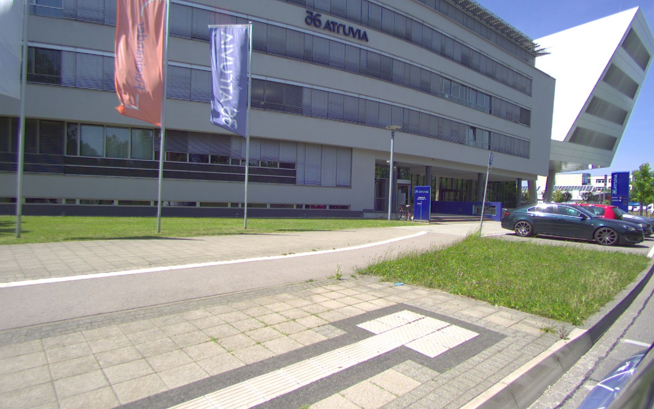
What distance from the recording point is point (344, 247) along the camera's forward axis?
9.37m

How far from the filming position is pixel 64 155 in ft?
60.4

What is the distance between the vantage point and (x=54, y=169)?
18.3m

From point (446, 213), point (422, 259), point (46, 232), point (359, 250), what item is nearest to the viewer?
point (422, 259)

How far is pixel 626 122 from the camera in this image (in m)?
57.0

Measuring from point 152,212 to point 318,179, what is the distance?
10191 millimetres

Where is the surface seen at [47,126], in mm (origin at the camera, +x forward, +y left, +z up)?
(18124, 14231, 3825)

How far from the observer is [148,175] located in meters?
19.8

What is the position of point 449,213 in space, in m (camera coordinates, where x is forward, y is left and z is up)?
(27.95, -9.15, -0.63)

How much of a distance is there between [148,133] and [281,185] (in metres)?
8.08

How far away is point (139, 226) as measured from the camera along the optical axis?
466 inches

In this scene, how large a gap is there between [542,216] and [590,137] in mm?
48247

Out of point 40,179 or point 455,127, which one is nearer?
point 40,179

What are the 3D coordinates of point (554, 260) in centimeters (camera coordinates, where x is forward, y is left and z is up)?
(846, -511, -121)

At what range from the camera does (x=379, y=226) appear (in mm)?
15945

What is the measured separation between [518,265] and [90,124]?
20.8 m

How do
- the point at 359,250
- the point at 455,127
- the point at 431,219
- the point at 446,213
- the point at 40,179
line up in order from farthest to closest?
the point at 455,127 > the point at 446,213 > the point at 431,219 > the point at 40,179 > the point at 359,250

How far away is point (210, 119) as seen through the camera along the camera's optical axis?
12.2 m

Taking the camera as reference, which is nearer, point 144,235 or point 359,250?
point 359,250

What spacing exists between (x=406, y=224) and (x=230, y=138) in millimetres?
11202

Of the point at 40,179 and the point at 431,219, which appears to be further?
the point at 431,219

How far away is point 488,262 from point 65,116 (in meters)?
19.9

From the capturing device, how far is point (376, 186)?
29.3 meters
